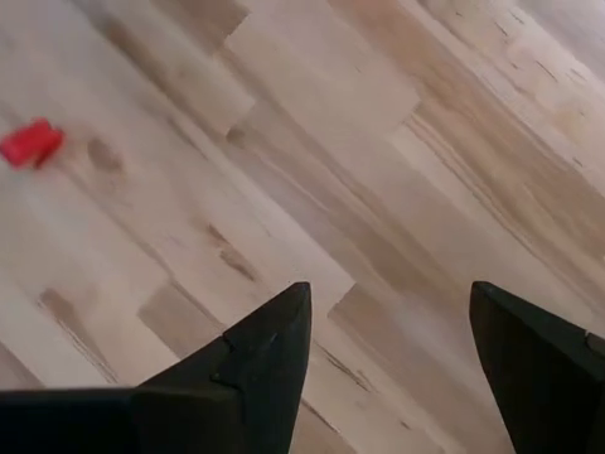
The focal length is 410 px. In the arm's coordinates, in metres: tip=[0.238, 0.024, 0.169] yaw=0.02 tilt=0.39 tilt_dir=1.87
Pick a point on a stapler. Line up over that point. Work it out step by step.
Stapler: pixel (30, 141)
Where the gripper would land: (402, 257)
Gap right in the image ≈ -0.261 m
Gap up in the image ≈ 0.080 m
Image right, in the arm's axes = (cos(yaw), sin(yaw)) = (cos(0.02), sin(0.02)) = (1.000, 0.020)
Image up, in the arm's axes = (-sin(yaw), cos(yaw)) = (-0.020, 1.000)
Move = gap right × image right + gap up × image up = -0.261 × (1.000, 0.020) + 0.080 × (-0.020, 1.000) = (-0.263, 0.075) m
Target = tip + move = (0.238, 0.024) + (-0.263, 0.075) = (-0.025, 0.099) m
Distance to move = √((-0.263)² + 0.075²) = 0.273 m
Lined up to begin with (within 0.02 m)? 0.273 ≥ 0.02, so no
